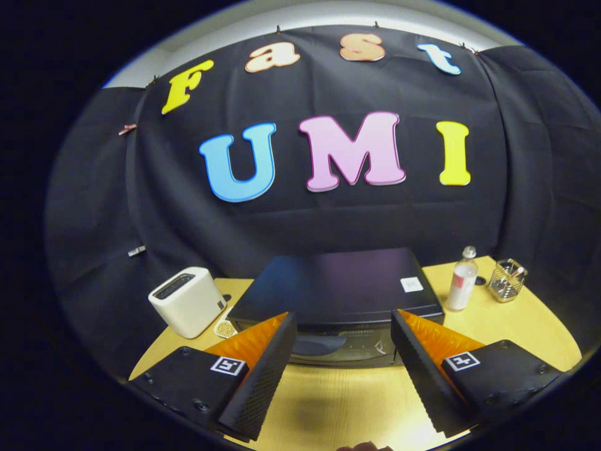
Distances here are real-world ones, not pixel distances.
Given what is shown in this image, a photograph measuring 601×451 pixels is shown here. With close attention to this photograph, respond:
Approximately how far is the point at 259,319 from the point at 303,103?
775mm

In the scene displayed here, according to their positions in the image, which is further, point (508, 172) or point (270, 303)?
point (508, 172)

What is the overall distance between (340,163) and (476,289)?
659 millimetres

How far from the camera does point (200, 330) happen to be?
48.6cm

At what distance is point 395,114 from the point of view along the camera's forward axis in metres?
0.60

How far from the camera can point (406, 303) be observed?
0.24m

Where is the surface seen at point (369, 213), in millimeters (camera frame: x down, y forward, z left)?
(-51, 725, -250)

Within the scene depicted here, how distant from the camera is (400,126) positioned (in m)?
0.61

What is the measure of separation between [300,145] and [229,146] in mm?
285

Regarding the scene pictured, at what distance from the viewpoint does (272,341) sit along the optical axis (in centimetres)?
10.0

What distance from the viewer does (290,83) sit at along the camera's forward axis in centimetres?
62.2

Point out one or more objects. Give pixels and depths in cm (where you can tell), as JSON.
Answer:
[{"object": "white slot toaster", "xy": [186, 300], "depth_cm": 47.1}, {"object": "clear bottle", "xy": [462, 279]}, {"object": "wooden table", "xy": [516, 326]}, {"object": "black toaster oven", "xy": [337, 289], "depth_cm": 31.9}, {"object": "wire mesh holder", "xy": [507, 280]}]

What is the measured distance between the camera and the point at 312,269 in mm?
407

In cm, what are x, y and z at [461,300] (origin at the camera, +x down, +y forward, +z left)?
(21.3, 35.6, -38.4)

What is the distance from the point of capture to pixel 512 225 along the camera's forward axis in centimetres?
58.1

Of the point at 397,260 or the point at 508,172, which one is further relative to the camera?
the point at 508,172

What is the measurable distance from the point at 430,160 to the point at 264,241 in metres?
0.74

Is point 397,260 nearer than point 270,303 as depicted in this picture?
No
